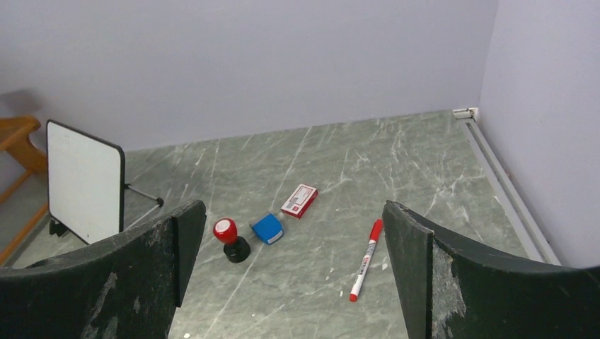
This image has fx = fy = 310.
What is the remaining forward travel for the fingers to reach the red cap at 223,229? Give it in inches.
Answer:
5.8
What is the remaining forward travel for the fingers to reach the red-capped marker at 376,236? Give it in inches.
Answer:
5.8
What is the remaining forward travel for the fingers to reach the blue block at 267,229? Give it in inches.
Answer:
6.9
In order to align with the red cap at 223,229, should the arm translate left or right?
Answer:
left
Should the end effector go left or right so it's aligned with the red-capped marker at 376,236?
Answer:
right
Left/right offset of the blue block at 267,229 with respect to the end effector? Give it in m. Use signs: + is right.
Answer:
-0.059
